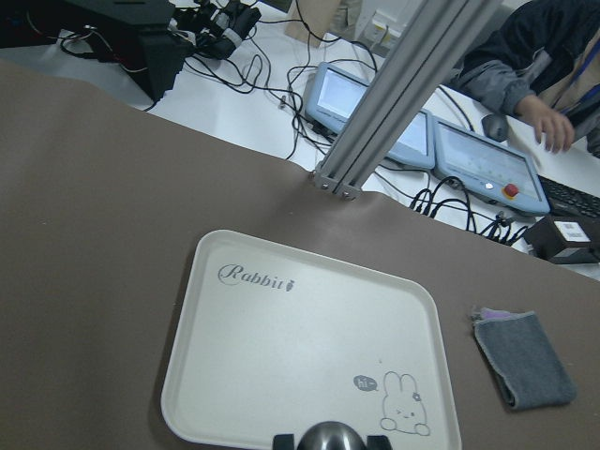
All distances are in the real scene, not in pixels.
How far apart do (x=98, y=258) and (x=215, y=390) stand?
0.560 ft

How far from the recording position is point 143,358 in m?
0.387

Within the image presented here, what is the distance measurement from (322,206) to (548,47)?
1.063 meters

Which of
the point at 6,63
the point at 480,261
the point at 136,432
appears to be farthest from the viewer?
the point at 480,261

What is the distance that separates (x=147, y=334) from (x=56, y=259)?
4.41 inches

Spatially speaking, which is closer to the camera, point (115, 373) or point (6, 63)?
point (115, 373)

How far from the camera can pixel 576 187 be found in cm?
121.3

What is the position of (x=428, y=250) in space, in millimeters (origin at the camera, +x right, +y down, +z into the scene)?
(186, 34, 631)

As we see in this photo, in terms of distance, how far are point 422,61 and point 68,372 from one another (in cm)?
45.1

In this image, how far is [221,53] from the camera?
0.865 metres

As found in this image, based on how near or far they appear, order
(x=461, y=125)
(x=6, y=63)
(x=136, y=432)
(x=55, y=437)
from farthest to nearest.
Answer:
(x=461, y=125) → (x=6, y=63) → (x=136, y=432) → (x=55, y=437)

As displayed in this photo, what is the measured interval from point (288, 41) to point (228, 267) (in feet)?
2.510

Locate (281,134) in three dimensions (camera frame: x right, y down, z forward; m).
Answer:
(-0.036, -0.178, 0.835)

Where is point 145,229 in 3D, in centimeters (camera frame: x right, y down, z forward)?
(-16.5, 0.2, 46.7)

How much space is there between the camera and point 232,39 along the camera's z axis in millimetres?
852

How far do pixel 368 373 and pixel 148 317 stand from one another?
0.772 ft

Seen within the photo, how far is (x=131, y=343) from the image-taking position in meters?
0.391

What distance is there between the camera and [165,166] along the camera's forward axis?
529mm

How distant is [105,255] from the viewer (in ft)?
1.410

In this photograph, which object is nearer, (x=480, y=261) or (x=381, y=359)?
(x=381, y=359)

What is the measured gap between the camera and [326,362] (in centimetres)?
45.6

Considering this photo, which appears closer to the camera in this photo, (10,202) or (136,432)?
(136,432)

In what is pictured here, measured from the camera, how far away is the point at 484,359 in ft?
1.805
